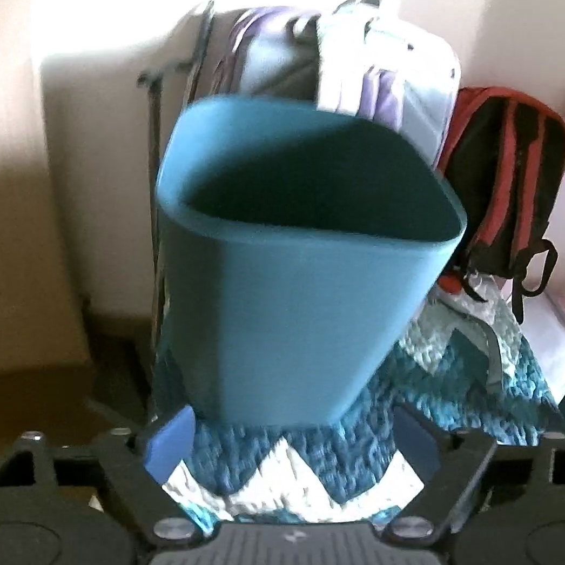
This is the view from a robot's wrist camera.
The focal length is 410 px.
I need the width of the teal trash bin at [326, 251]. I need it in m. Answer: Somewhere near 0.186 metres.
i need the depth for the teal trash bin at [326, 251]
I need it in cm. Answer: It's about 23.0 centimetres away.
